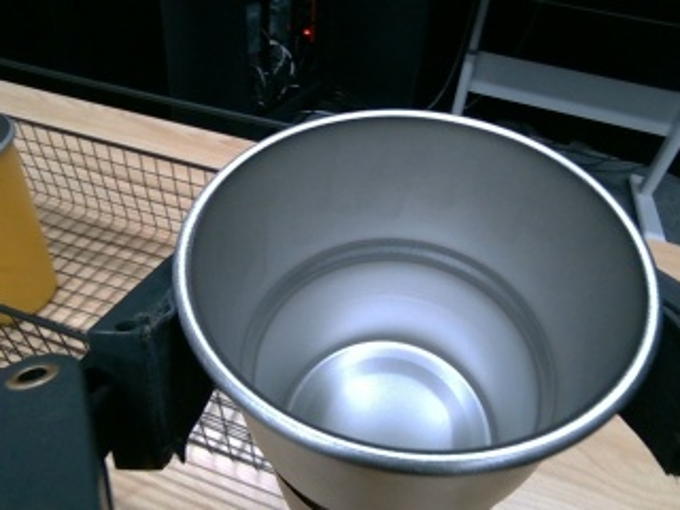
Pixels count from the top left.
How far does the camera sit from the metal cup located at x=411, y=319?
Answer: 124 mm.
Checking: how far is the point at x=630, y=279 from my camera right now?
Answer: 74 mm.
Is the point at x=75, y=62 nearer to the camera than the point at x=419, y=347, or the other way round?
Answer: The point at x=419, y=347.
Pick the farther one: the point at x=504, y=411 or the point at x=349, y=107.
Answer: The point at x=349, y=107.
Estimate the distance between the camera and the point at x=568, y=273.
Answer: 90 mm.
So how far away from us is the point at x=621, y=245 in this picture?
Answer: 78 mm.
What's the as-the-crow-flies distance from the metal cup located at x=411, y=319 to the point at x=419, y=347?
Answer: 9 mm.
